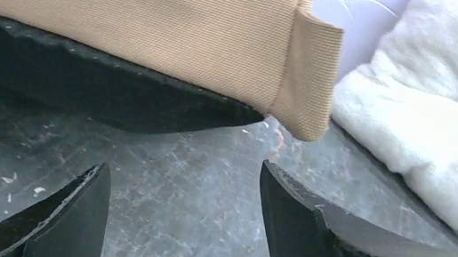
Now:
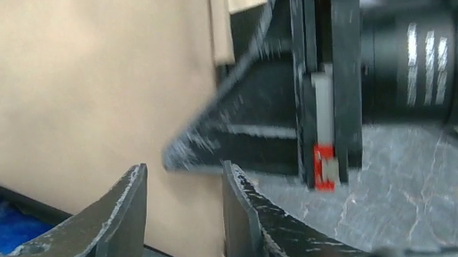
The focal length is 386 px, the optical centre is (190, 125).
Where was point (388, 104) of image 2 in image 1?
moved
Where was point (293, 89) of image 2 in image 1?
moved
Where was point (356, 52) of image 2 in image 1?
moved
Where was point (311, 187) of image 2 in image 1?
moved
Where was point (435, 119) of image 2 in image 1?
moved
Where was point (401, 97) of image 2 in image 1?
moved
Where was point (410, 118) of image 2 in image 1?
moved
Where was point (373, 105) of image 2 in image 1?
moved
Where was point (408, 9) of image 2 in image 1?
moved
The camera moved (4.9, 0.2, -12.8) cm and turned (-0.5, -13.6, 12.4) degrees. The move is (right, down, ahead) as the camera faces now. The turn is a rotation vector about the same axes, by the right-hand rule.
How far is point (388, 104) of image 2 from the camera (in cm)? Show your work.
Match in image 1: it moved, so can't triangulate
Estimated depth ≈ 15.5 cm
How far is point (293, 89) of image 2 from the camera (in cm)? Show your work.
Match in image 1: it moved, so can't triangulate
Estimated depth ≈ 17.1 cm
